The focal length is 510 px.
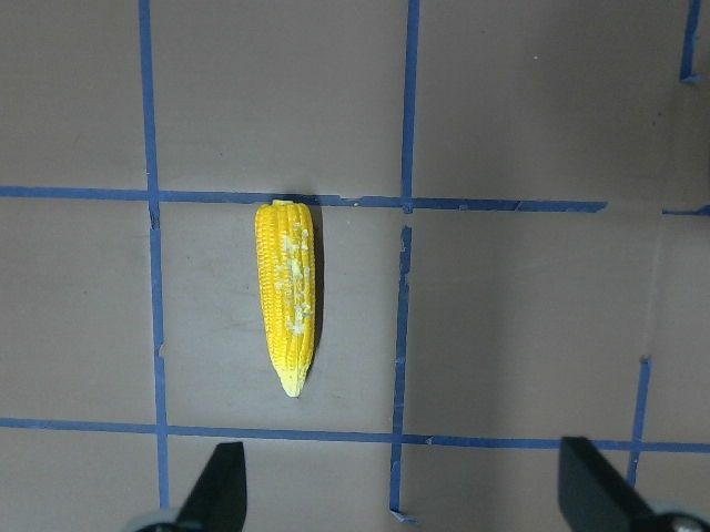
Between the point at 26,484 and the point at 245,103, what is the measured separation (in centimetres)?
46.3

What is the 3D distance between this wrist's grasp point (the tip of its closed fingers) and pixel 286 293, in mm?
304

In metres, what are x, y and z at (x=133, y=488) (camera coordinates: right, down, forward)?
(-0.237, 0.233, 0.542)

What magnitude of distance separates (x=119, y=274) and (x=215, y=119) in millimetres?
178

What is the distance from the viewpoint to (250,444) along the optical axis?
0.53 m

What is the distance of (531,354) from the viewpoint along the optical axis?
505 millimetres

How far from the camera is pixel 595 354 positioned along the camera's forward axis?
1.652 ft

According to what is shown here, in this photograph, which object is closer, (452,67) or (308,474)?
(452,67)

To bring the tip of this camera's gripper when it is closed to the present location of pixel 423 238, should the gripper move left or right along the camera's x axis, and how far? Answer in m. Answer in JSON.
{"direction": "right", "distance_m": 0.050}

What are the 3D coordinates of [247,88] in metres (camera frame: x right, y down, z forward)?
(-0.100, -0.164, 0.467)

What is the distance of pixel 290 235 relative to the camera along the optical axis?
0.45 meters

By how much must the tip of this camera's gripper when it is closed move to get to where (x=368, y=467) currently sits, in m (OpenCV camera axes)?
(-0.001, 0.148, 0.371)

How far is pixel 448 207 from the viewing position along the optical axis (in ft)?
1.58

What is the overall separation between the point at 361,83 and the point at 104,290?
1.040ft

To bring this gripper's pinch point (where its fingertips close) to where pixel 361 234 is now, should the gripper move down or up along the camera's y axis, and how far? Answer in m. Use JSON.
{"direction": "up", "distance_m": 0.090}

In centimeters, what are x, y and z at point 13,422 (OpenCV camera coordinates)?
(-35.7, 16.1, 53.2)

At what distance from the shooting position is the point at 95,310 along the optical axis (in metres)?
0.51

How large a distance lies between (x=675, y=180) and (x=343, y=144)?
30.7cm

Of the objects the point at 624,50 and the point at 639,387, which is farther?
the point at 639,387

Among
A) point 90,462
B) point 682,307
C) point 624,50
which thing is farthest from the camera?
point 90,462

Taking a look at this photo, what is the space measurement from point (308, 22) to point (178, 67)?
125 mm

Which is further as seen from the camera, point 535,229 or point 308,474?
point 308,474

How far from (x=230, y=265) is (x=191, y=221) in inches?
2.19

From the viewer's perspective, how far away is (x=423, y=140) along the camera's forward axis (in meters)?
0.47

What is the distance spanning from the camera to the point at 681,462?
521 mm

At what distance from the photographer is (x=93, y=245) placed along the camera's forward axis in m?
0.50

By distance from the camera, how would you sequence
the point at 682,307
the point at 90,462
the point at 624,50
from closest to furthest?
the point at 624,50, the point at 682,307, the point at 90,462
